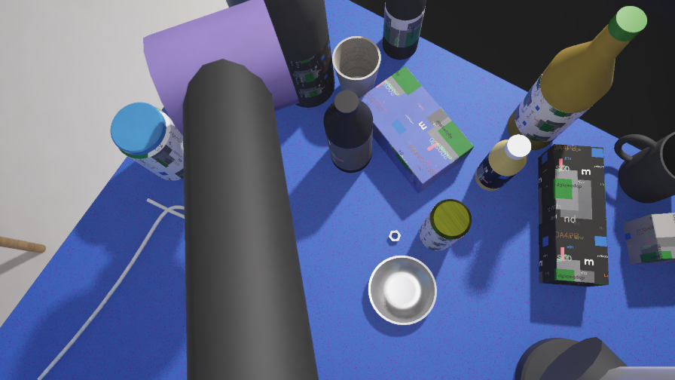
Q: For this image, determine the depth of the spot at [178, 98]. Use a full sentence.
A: The distance from the camera to the spot at [178, 98] comes out to 17.0 inches.
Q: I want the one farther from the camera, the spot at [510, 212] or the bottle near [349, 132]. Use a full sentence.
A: Checking the spot at [510, 212] against the bottle near [349, 132], the farther from the camera turns out to be the spot at [510, 212].
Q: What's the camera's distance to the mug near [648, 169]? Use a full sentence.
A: From where the picture was taken, the mug near [648, 169] is about 26.4 inches away.
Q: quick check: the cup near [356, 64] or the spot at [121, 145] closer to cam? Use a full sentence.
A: The cup near [356, 64] and the spot at [121, 145] differ in depth, and the closer of them is the spot at [121, 145].
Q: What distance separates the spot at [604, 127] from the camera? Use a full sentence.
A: The distance between the lens and the spot at [604, 127] is 39.9 inches.
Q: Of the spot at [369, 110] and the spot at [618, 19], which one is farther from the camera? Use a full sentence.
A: Of the spot at [618, 19] and the spot at [369, 110], the one sitting further away is the spot at [369, 110].
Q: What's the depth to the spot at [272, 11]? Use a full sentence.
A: The spot at [272, 11] is at a depth of 22.3 inches.
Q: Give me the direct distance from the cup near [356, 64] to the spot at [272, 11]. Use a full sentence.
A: distance from the cup near [356, 64] to the spot at [272, 11] is roughly 9.4 inches
